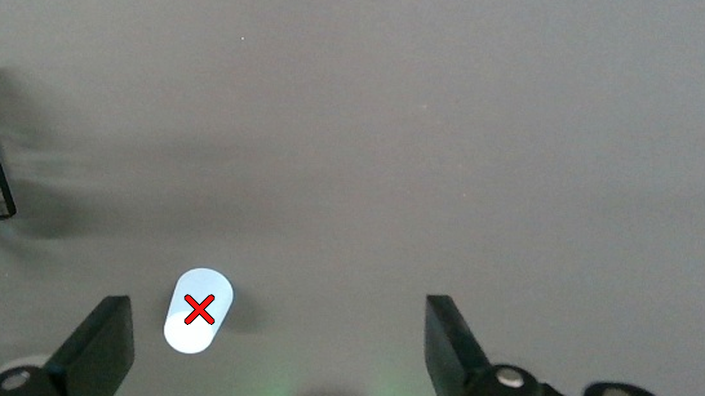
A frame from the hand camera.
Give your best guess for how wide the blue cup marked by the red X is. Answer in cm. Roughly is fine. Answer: 7cm
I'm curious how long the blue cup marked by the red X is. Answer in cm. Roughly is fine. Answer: 11cm
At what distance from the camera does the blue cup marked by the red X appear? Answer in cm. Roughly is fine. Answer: 58cm
